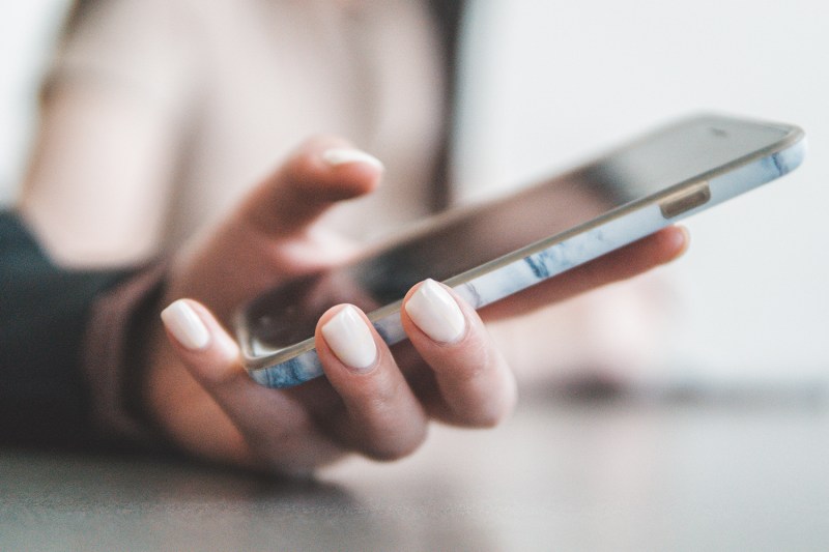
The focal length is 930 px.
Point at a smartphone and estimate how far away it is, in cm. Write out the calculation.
Location: (522, 235)
Edge pixels: (240, 343), (796, 127)
Apparent size = √((796 - 240)² + (343 - 127)²) = 596 px
Actual size ≈ 13.4 cm
Distance from the camera = focal length × actual size / apparent size = 930 × 13.4 / 596 = 20.9 cm
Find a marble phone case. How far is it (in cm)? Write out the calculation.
Location: (556, 252)
Edge pixels: (254, 376), (801, 152)
Apparent size = √((801 - 254)² + (376 - 152)²) = 591 px
Actual size ≈ 11.8 cm
Distance from the camera = focal length × actual size / apparent size = 930 × 11.8 / 591 = 18.6 cm
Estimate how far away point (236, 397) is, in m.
0.218
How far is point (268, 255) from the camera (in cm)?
27.4
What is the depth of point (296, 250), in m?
0.281
